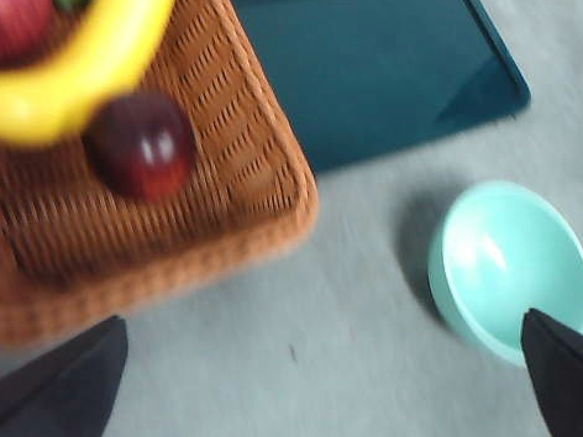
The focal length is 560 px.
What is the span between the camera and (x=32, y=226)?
1.095ft

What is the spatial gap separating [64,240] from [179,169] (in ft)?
0.265

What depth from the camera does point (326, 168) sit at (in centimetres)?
41.2

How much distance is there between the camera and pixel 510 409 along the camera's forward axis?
0.397 meters

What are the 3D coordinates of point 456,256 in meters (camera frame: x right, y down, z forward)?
(0.126, 0.029, 0.422)

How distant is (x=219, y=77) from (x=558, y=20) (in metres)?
0.403

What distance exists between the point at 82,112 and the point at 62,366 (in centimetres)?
25.1

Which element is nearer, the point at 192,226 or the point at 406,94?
the point at 192,226

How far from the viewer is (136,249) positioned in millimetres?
348

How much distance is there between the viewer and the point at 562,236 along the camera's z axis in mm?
400

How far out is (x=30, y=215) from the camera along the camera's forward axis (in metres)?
0.336

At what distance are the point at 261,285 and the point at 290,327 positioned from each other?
0.033m

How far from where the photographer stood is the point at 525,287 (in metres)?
0.421

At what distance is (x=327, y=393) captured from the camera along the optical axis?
14.18 inches

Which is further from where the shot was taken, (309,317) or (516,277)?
(516,277)

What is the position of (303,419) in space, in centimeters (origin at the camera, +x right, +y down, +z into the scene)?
(0.8, 12.3, 35.0)

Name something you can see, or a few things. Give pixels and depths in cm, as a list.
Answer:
- plum (141, 146): 30.4 cm
- banana (84, 32): 33.8 cm
- wicker basket (232, 161): 36.9 cm

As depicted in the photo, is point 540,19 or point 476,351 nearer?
point 476,351
